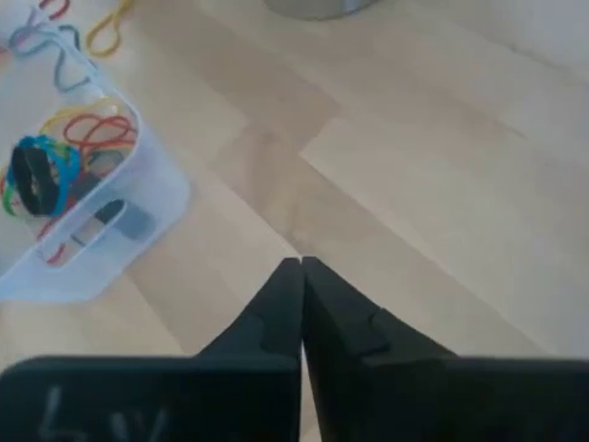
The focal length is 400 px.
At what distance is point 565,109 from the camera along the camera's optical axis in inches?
9.73

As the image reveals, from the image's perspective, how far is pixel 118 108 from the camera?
1.057ft

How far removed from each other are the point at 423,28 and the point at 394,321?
0.273 metres

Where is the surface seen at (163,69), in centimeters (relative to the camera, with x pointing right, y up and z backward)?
(-11.1, 12.9, -33.0)

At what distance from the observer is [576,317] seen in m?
0.208

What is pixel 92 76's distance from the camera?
346 mm

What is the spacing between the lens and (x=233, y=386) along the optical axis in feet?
0.111

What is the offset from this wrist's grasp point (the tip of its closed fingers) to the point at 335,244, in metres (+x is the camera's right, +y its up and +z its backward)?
(0.024, 0.004, -0.135)

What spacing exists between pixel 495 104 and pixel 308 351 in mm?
226

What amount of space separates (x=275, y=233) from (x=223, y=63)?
0.511 ft

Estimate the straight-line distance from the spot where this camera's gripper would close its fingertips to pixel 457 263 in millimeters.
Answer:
148

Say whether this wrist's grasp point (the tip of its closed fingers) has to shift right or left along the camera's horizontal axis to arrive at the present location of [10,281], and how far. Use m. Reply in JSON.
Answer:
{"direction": "left", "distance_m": 0.148}

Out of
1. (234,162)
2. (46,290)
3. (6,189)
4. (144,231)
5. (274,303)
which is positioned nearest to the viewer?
(274,303)

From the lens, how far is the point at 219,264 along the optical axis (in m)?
0.255

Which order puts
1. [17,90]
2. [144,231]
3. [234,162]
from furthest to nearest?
[17,90], [234,162], [144,231]

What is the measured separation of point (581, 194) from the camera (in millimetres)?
229

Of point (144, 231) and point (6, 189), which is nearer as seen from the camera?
point (144, 231)

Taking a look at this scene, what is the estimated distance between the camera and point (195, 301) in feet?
0.818

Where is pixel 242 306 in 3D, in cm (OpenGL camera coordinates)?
(-3.2, -5.2, -24.3)

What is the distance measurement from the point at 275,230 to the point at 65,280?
0.132 meters

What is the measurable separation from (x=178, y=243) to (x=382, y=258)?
0.133 metres

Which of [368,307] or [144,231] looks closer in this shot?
[368,307]

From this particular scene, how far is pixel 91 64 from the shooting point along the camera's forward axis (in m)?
0.351

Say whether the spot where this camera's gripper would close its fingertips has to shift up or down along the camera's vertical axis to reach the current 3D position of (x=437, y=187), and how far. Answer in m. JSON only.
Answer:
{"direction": "up", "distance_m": 0.038}

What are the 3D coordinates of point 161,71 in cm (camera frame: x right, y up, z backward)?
(-11.3, 12.7, -32.9)

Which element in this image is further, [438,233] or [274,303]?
[438,233]

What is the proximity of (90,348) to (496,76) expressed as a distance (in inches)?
12.44
